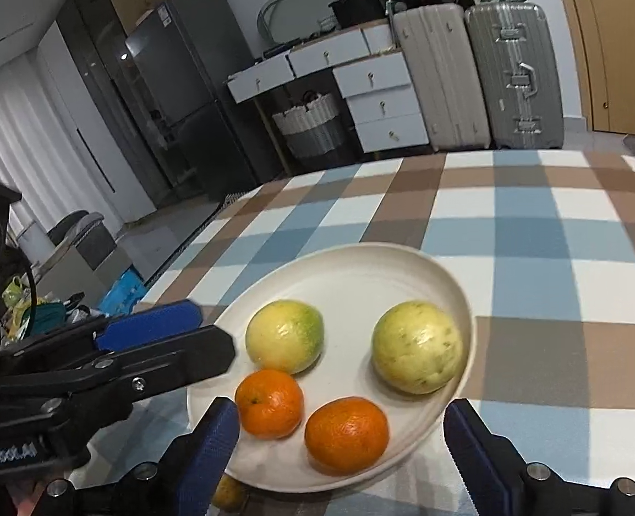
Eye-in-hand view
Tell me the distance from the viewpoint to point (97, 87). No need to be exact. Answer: 2.5 metres
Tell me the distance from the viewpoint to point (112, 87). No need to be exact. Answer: 2.4 metres
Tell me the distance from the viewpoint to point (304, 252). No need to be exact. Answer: 0.4 metres
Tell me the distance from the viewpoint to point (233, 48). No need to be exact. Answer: 2.1 metres
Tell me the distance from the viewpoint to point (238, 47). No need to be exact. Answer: 2.2 metres
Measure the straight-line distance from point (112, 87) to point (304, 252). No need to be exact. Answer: 3.2 metres
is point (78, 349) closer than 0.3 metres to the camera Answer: yes
